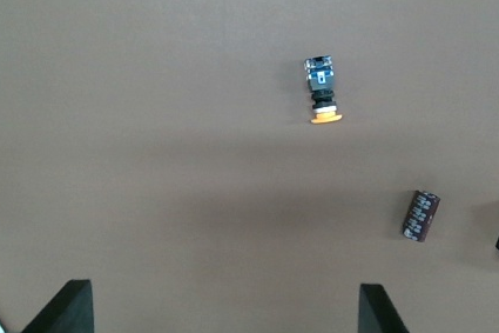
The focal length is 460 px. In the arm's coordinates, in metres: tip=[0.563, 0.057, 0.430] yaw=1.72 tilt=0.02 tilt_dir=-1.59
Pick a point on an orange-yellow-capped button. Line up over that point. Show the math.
Orange-yellow-capped button: pixel (323, 90)
Where the gripper would land: (254, 137)
Offset right in the picture ≈ 0.086 m
Offset up in the picture ≈ 0.061 m
Picture right, in the arm's axes = (cos(yaw), sin(yaw)) = (cos(1.72), sin(1.72)) = (-0.149, 0.989)
Picture up, in the arm's axes = (-sin(yaw), cos(yaw)) = (-0.989, -0.149)
Move = offset right × picture right + offset up × picture up = 0.086 × (-0.149, 0.989) + 0.061 × (-0.989, -0.149) = (-0.073, 0.076) m
Target = tip + move = (0.563, 0.057) + (-0.073, 0.076) = (0.490, 0.133) m
Length of the move = √((-0.073)² + 0.076²) = 0.105 m
Lined up before moving (within 0.02 m)? 0.105 ≥ 0.02, so no
